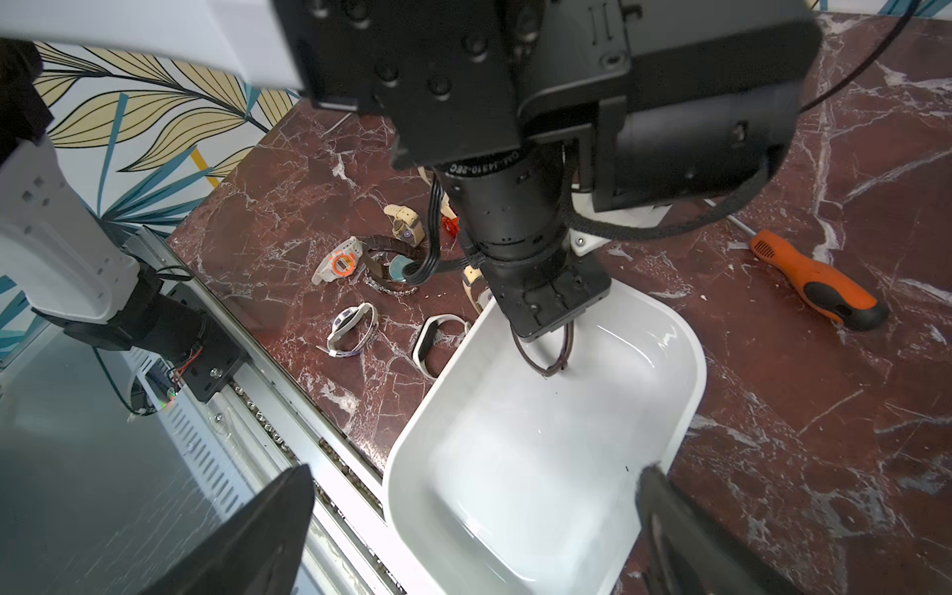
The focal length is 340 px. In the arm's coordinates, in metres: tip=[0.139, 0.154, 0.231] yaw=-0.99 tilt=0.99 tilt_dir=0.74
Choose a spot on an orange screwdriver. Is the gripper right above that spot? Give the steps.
Orange screwdriver: pixel (828, 290)
Going straight down, the gripper lands at: (530, 489)
Gap right in the image ≈ 0.247 m
Gap up in the image ≈ 0.131 m
Image right, in the arm's axes = (cos(yaw), sin(yaw)) = (cos(-0.99), sin(-0.99)) = (0.549, -0.836)
Image up, in the arm's axes = (-sin(yaw), cos(yaw)) = (0.836, 0.549)
Move = gap right × image right + gap up × image up = 0.247 × (0.549, -0.836) + 0.131 × (0.836, 0.549) = (0.245, -0.135) m
Goal = tip + move = (0.139, 0.154) + (0.245, -0.135) = (0.384, 0.019) m
Distance to move = √(0.245² + (-0.135)²) = 0.280 m
Lined up (within 0.02 m)? 0.280 ≥ 0.02, so no
